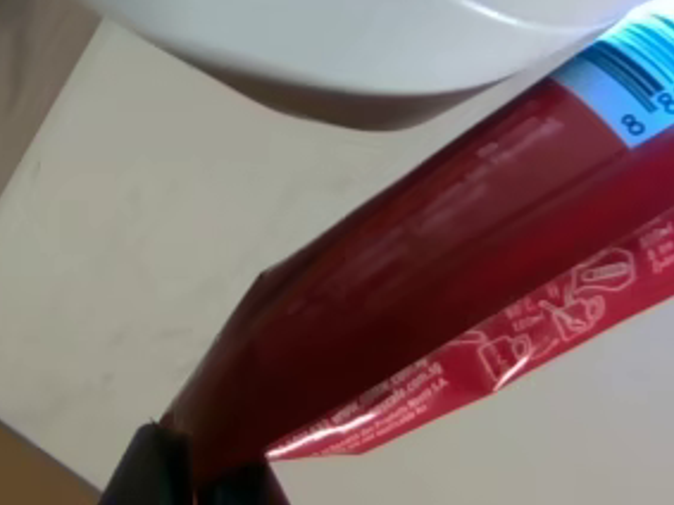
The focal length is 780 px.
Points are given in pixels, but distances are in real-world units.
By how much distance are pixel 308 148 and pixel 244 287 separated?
11.0 cm

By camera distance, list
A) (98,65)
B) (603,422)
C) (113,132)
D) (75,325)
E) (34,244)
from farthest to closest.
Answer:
1. (75,325)
2. (34,244)
3. (603,422)
4. (113,132)
5. (98,65)

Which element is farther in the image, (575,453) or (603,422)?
(575,453)

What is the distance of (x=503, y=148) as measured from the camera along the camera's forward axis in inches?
3.34

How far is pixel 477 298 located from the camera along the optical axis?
0.273ft

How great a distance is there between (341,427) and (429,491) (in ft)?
1.348

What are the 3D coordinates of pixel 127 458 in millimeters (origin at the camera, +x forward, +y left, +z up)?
(82, 23, -22)

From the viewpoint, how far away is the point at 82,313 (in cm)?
47.7

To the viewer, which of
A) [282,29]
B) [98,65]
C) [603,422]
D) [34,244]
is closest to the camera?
[282,29]

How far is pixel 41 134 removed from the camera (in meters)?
0.341

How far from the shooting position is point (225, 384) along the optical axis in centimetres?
8.4

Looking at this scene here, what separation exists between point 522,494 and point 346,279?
380 mm

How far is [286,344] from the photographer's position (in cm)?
8.4

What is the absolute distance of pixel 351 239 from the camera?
0.088 meters

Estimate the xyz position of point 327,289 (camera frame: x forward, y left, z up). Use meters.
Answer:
(0.085, 0.001, -0.004)

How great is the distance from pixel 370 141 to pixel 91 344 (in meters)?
0.311

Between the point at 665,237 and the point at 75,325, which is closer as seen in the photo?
the point at 665,237

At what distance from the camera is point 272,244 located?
339 millimetres

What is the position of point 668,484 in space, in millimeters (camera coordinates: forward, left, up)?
(375, -140, -100)

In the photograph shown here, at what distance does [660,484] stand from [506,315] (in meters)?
0.327

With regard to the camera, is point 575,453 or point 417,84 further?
point 575,453

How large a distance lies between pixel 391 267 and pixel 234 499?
0.094 ft

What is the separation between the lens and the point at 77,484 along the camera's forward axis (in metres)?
0.758
